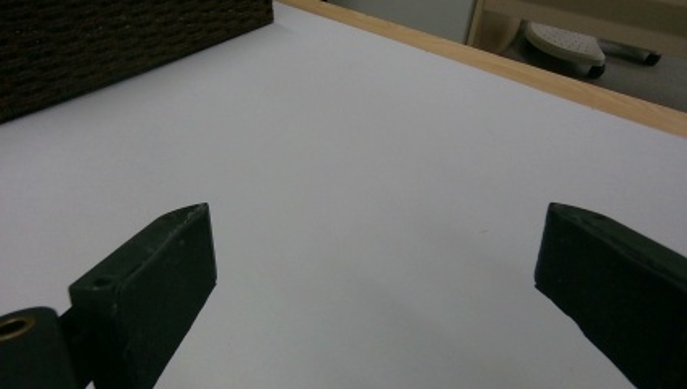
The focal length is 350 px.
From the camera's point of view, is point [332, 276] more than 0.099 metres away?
yep
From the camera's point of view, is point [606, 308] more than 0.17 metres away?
nope
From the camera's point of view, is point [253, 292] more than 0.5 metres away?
nope
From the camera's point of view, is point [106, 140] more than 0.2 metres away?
yep
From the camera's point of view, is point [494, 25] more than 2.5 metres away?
nope
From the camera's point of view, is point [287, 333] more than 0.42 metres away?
nope
